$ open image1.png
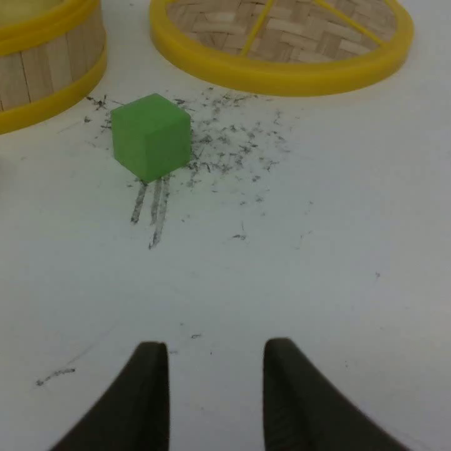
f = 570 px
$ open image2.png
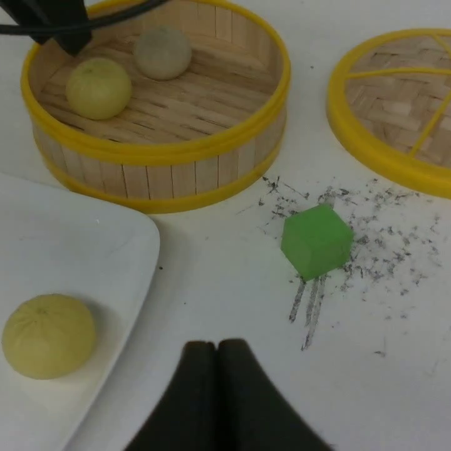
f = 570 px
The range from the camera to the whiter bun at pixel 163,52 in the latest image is 19.7 inches.
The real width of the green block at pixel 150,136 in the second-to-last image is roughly 1.9 inches.
